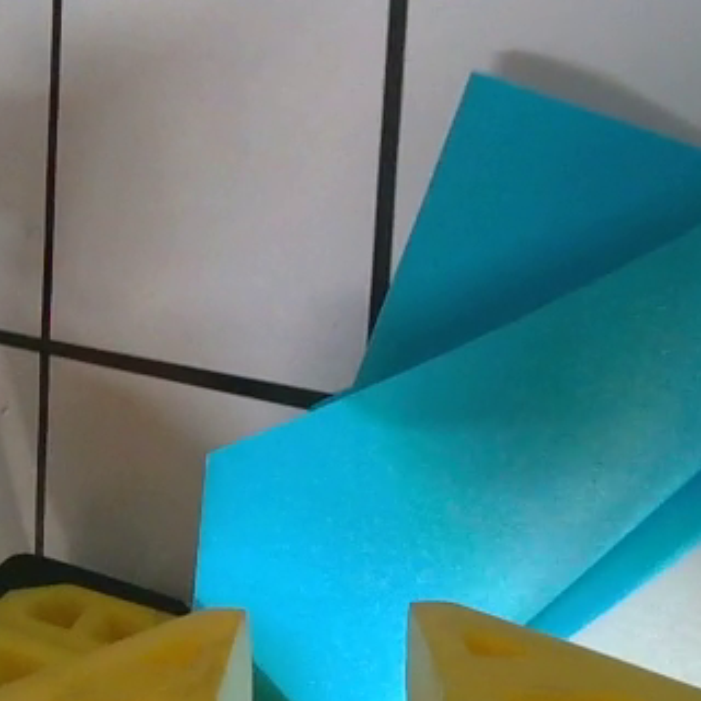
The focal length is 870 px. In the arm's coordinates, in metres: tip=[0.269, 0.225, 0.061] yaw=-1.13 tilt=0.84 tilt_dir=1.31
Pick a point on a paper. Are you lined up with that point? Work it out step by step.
Paper: at (636, 327)
Going straight down, the gripper lands at: (500, 579)
Gap right in the picture ≈ 0.021 m
Gap up in the picture ≈ 0.034 m
Picture right, in the arm's axes = (cos(yaw), sin(yaw)) = (cos(-1.13), sin(-1.13)) = (0.427, -0.904)
Picture up, in the arm's axes = (-sin(yaw), cos(yaw)) = (0.904, 0.427)
Move = gap right × picture right + gap up × picture up = 0.021 × (0.427, -0.904) + 0.034 × (0.904, 0.427) = (0.040, -0.004) m
Goal = tip + move = (0.269, 0.225) + (0.040, -0.004) = (0.309, 0.221) m
Distance to move = √(0.040² + (-0.004)²) = 0.040 m
Lined up (within 0.02 m)? 0.040 ≥ 0.02, so no
